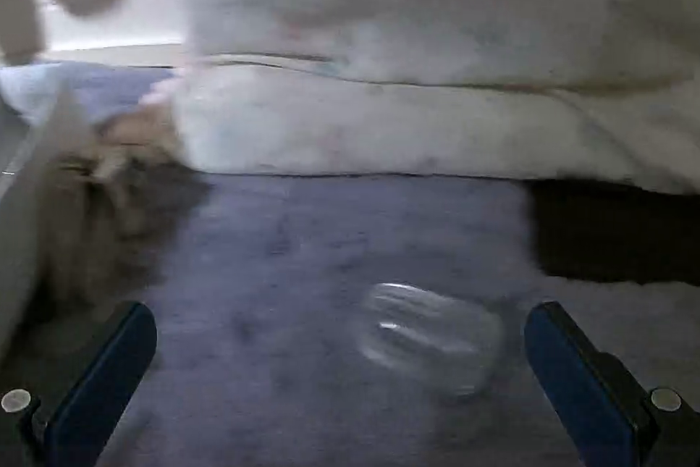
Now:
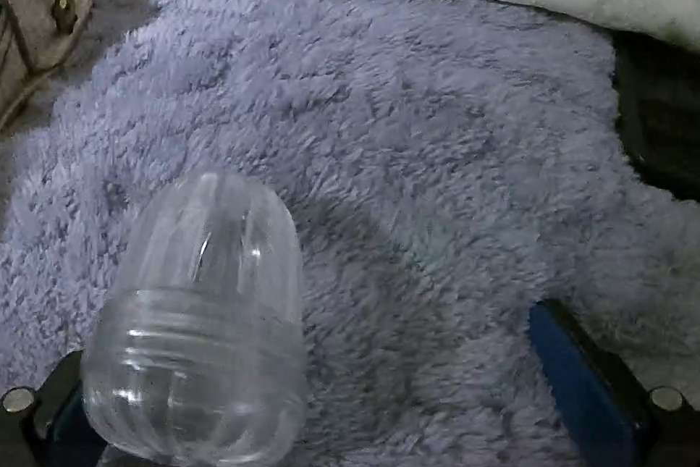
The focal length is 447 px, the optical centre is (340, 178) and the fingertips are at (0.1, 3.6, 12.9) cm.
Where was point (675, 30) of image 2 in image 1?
[565, 172]
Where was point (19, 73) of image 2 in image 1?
[112, 240]
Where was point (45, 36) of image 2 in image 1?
[126, 210]
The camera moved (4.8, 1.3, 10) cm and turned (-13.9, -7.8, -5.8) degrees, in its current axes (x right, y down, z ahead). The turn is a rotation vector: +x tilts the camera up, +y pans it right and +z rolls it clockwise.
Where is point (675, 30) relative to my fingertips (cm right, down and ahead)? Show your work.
Same point in image 1: (565, 172)
Lens distortion: too large to triangulate
Depth ≈ 13.7 cm
Right of the camera ≈ 13.7 cm
Down from the camera ≈ -6.1 cm
Offset = (right, down, depth) - fingertips = (13.7, -6.1, 13.7) - (0.1, 3.6, 12.9) = (13.6, -9.7, 0.8) cm
Between the fingers? no
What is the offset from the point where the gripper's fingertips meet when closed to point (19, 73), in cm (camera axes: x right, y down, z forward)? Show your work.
Same point in image 1: (112, 240)
Lens distortion: too large to triangulate
Depth ≈ 17.0 cm
Right of the camera ≈ -15.5 cm
Down from the camera ≈ -5.1 cm
Offset = (right, down, depth) - fingertips = (-15.5, -5.1, 17.0) - (0.1, 3.6, 12.9) = (-15.6, -8.7, 4.1) cm
Between the fingers? no
